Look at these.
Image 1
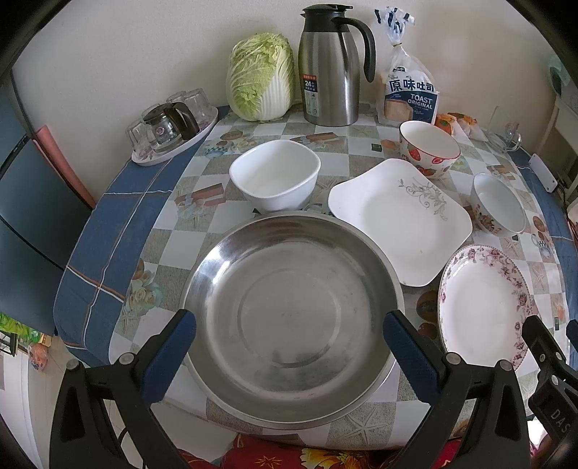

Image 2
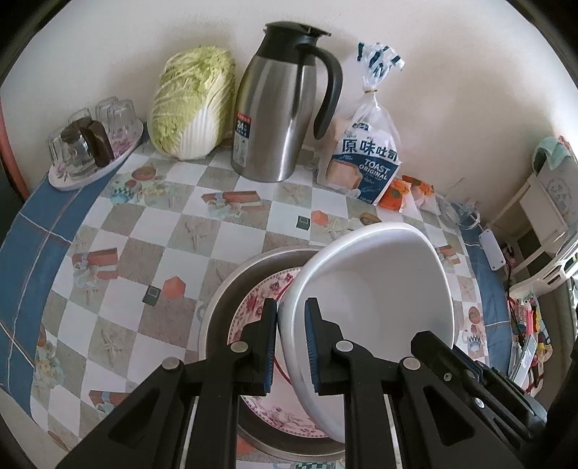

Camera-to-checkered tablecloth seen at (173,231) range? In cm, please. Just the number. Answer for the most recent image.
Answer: 28.4
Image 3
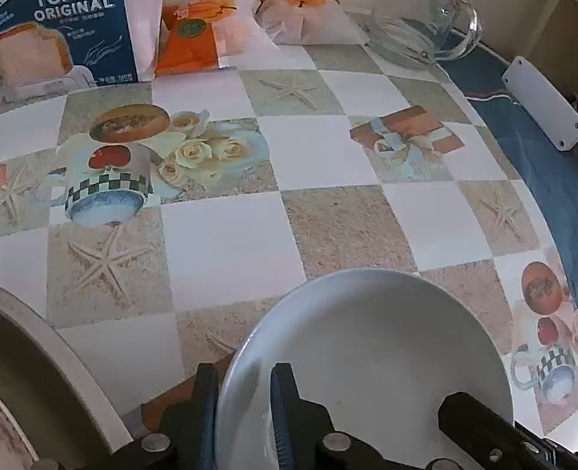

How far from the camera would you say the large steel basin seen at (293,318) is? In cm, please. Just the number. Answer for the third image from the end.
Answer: 22.9
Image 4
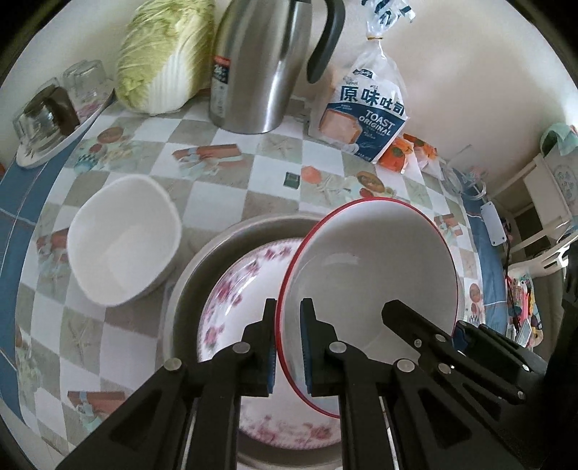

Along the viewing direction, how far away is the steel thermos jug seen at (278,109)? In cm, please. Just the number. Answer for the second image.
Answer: 27.2
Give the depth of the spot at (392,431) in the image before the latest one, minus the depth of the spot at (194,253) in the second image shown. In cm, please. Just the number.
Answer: -14.3
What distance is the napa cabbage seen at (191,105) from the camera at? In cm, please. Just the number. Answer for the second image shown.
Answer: 25.3
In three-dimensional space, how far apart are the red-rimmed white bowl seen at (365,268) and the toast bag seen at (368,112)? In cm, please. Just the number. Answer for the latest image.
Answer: 23.0
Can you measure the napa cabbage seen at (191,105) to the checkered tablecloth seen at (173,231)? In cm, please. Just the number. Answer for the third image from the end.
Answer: 19.0
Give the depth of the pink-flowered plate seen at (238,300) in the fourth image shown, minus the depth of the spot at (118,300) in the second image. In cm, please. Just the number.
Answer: -3.7
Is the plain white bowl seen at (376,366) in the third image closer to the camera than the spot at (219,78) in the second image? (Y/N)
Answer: Y
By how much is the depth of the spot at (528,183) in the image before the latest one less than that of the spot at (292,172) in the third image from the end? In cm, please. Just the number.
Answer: 13.6
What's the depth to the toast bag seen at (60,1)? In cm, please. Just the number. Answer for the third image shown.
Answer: 15.3
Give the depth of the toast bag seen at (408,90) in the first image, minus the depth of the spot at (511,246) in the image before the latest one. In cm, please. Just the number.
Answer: 7.9
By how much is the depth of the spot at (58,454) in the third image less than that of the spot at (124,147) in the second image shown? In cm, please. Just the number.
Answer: 26.2
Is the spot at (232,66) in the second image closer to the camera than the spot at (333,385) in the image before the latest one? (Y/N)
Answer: N
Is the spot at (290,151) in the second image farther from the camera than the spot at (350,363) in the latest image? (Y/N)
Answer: Y
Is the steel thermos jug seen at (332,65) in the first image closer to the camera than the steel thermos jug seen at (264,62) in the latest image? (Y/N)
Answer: N
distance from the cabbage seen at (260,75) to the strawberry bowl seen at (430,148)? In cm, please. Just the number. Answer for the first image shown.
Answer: 34.4
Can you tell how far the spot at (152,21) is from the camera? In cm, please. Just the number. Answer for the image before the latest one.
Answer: 20.5
